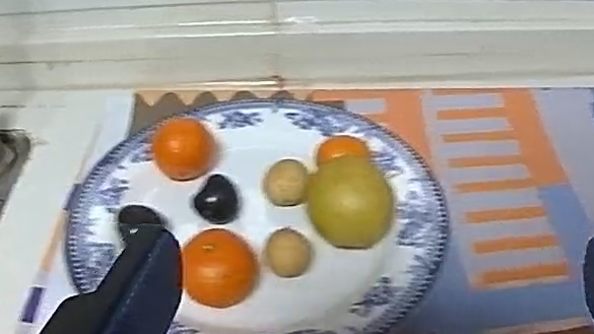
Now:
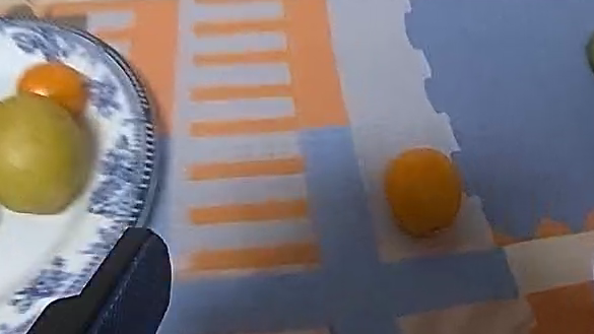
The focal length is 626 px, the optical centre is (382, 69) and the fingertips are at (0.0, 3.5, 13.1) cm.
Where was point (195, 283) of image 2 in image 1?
[486, 292]
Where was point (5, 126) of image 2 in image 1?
[340, 179]
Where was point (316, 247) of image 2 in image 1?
[566, 265]
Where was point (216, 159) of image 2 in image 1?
[482, 208]
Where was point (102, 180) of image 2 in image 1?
[403, 222]
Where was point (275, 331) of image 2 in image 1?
[553, 320]
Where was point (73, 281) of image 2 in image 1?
[403, 292]
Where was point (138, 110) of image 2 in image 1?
[421, 172]
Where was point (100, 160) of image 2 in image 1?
[397, 209]
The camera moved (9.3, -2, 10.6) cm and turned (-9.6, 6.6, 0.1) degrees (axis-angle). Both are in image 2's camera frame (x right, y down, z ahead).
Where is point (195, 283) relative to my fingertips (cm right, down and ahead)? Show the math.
Same point in image 1: (486, 292)
Lens distortion: too large to triangulate
Depth by eye ≈ 22.8 cm
Right of the camera ≈ -7.4 cm
Down from the camera ≈ 8.4 cm
From the fingertips = (right, down, depth) − fingertips = (-7.4, 8.4, 22.8) − (0.0, 3.5, 13.1) = (-7.4, 4.9, 9.7) cm
Between the fingers? no
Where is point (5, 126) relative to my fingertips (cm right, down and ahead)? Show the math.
Same point in image 1: (340, 179)
Lens distortion: too large to triangulate
Depth by eye ≈ 21.8 cm
Right of the camera ≈ -15.2 cm
Down from the camera ≈ 2.3 cm
From the fingertips = (right, down, depth) − fingertips = (-15.2, 2.3, 21.8) − (0.0, 3.5, 13.1) = (-15.2, -1.2, 8.7) cm
Between the fingers? no
